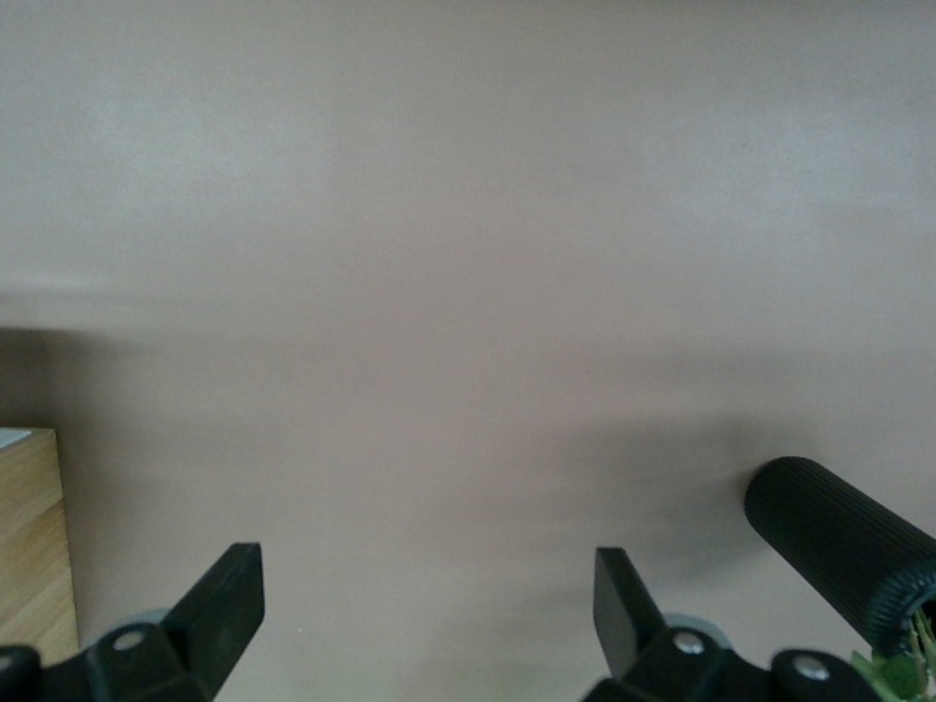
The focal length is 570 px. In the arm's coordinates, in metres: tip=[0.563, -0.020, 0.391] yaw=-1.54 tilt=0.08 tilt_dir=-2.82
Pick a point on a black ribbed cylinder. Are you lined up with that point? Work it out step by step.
Black ribbed cylinder: pixel (866, 559)
Where the gripper would land: (447, 339)
Error right in the picture: about 0.319 m
Error up in the picture: about -0.151 m
Picture right, in the arm's axes = (cos(yaw), sin(yaw)) = (cos(-1.54), sin(-1.54)) = (0.031, -1.000)
Picture up, in the arm's axes = (-sin(yaw), cos(yaw)) = (1.000, 0.031)
Move = error right * picture right + error up * picture up = 0.319 * (0.031, -1.000) + (-0.151) * (1.000, 0.031) = (-0.141, -0.324) m
Target = tip + move = (0.563, -0.020) + (-0.141, -0.324) = (0.422, -0.344) m
Length of the move = sqrt((-0.141)^2 + (-0.324)^2) = 0.353 m
Lined up (within 0.02 m)? 0.353 >= 0.02, so no
